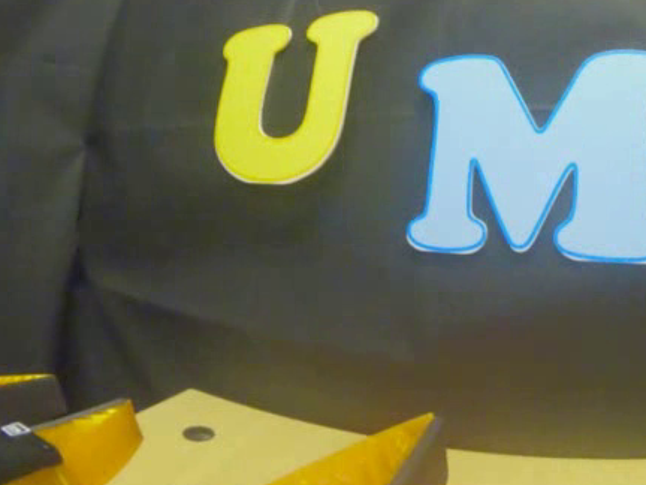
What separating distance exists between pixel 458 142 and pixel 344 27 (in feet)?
0.976

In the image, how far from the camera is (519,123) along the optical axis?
55.1 centimetres

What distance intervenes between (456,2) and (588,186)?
0.368 metres

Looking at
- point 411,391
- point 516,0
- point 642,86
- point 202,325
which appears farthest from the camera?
point 202,325

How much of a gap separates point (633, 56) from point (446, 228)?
1.179 ft

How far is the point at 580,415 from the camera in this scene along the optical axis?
566 mm

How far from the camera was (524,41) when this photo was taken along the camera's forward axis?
0.548 meters

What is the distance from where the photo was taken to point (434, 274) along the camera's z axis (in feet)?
2.078

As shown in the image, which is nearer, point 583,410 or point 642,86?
point 642,86

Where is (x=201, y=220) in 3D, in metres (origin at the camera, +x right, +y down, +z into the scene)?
(-0.224, -0.039, 0.833)

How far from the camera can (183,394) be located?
89.3 cm

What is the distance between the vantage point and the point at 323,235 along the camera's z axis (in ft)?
2.356

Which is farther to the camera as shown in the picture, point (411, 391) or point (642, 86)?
point (411, 391)

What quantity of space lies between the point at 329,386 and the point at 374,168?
15.52 inches

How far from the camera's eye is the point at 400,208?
2.141 feet

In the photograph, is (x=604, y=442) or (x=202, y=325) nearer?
(x=604, y=442)

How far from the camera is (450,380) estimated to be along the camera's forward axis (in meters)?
0.649

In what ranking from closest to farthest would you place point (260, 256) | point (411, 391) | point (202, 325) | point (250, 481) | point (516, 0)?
point (516, 0) < point (250, 481) < point (411, 391) < point (260, 256) < point (202, 325)

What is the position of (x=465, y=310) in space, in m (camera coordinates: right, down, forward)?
(0.190, 0.105, 0.617)

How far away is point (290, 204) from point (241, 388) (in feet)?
1.288

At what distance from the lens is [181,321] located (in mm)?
892

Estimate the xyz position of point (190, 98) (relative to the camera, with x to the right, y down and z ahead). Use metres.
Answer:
(-0.275, -0.282, 0.838)

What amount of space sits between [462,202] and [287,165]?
0.934 ft
